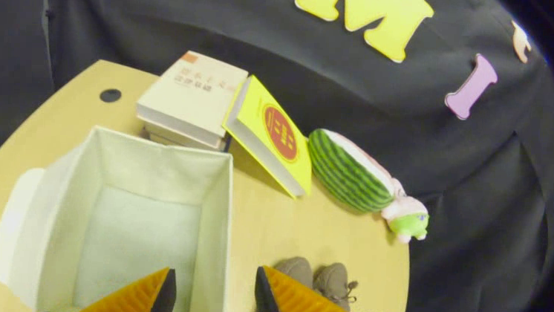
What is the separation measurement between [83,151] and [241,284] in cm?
34.6

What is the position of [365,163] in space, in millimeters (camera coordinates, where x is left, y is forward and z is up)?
(-210, 537, -17)

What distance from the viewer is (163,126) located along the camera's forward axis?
390 mm

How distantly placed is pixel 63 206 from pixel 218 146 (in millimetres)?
289

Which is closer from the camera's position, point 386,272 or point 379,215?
point 386,272

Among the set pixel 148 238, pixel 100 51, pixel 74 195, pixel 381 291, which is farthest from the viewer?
pixel 100 51

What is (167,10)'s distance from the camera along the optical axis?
502 mm

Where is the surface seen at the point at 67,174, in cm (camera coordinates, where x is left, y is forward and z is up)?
(22.2, 18.4, -1.9)

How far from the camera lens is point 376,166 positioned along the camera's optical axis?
55.3cm

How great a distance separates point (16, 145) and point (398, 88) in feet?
3.385

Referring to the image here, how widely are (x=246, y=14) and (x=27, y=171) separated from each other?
0.668 m

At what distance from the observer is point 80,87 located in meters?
0.443

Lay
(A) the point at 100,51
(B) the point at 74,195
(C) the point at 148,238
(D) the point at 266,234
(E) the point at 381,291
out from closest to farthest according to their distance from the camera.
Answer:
(B) the point at 74,195
(C) the point at 148,238
(D) the point at 266,234
(E) the point at 381,291
(A) the point at 100,51

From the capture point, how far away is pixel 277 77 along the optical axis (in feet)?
2.211

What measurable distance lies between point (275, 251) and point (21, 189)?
510 mm

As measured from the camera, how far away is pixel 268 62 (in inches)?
25.17

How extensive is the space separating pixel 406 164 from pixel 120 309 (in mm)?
1036

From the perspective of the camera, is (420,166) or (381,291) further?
(420,166)

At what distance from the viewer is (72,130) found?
36.3 centimetres

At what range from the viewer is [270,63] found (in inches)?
25.24

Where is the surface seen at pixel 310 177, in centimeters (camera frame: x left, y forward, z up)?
(-9.1, 63.2, -6.2)

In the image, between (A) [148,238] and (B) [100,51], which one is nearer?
(A) [148,238]

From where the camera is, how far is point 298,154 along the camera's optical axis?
1.829 feet
